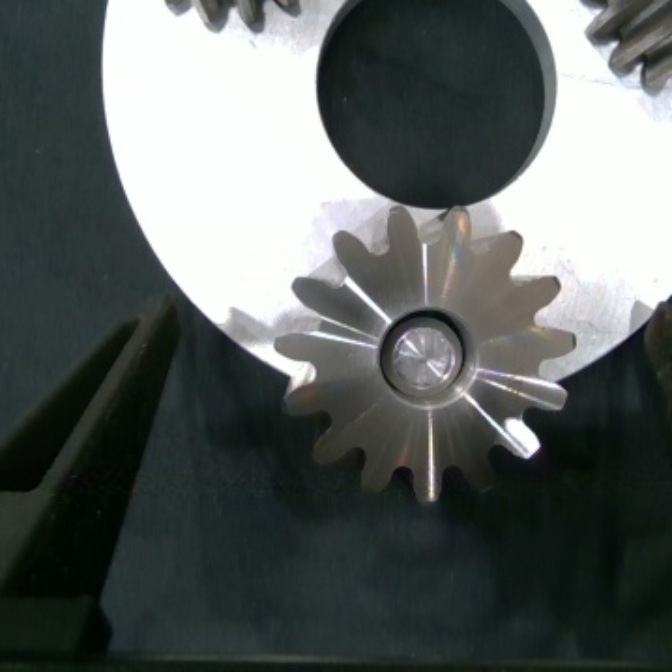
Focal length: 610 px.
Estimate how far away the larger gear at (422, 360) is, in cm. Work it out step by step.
Physical size ~ 4.5 cm
Opposite edges: (401, 467), (452, 210)
Size in the image = sqrt((452 - 401)**2 + (467 - 210)**2) = 262 px
Depth = focal length * physical size / size in the image = 610 * 4.5 / 262 = 10.5 cm
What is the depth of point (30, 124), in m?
0.131
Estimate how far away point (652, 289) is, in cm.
13.4
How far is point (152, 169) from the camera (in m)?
0.126
